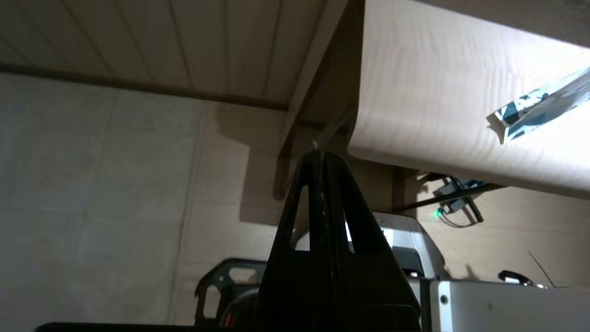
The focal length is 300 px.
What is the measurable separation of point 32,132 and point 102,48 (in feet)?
1.325

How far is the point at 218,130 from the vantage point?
3.564 ft

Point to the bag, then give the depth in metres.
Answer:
(539, 108), 0.367 metres

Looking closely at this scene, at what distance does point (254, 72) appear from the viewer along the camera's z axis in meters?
0.957

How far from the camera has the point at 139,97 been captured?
1.074 metres

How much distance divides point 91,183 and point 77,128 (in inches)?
7.95

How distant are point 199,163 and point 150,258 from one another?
35.0 centimetres

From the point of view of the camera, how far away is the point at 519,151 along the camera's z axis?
0.356m

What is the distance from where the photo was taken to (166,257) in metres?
0.979

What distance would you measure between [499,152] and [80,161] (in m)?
1.165

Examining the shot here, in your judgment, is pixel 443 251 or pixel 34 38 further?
pixel 443 251

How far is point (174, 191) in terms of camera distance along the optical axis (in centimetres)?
102.6

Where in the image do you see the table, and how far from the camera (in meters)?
(429, 97), 0.345 meters

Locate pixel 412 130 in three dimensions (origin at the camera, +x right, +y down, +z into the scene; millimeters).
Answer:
(135, -46, 340)

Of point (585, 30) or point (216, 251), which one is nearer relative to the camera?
point (585, 30)

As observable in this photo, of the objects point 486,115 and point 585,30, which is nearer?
point 486,115

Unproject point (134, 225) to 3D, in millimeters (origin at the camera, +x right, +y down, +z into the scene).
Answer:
(-525, 178, 987)

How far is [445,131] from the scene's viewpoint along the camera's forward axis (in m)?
0.343

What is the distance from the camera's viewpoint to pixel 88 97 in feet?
3.455
